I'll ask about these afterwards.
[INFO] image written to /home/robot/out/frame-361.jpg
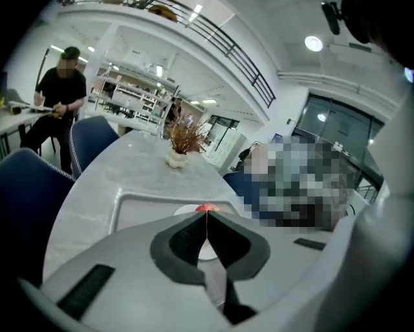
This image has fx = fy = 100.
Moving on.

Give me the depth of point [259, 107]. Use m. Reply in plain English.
2.8 meters, roughly.
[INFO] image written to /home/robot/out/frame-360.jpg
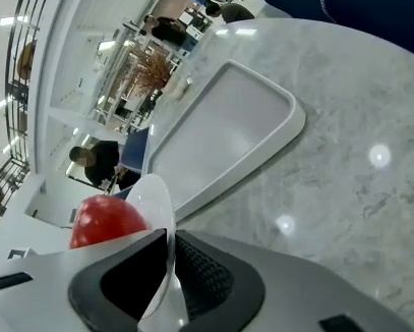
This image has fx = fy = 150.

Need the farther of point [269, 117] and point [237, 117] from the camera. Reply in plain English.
I'd go with point [237, 117].
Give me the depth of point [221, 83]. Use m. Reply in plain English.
It's 0.3 meters away.
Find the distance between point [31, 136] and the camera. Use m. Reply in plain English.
1.9 meters.
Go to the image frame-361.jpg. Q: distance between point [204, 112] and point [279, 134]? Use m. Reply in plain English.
My estimate is 4.3 meters.
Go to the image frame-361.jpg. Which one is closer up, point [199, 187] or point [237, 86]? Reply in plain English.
Point [199, 187] is in front.
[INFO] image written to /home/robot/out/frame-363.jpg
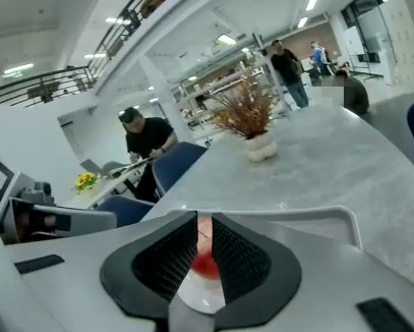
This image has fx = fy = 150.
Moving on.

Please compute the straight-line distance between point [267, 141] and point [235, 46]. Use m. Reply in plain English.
The distance is about 2.3 meters.
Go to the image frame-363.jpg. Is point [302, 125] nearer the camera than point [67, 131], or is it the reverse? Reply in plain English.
The nearer one is point [302, 125].
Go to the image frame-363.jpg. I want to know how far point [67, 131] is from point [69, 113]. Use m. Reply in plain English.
The distance is about 0.8 meters.
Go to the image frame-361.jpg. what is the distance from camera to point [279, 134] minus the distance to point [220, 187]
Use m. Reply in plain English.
Point [279, 134] is farther by 2.3 meters.
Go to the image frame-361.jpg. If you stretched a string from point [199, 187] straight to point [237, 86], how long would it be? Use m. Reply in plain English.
That's roughly 2.9 meters.
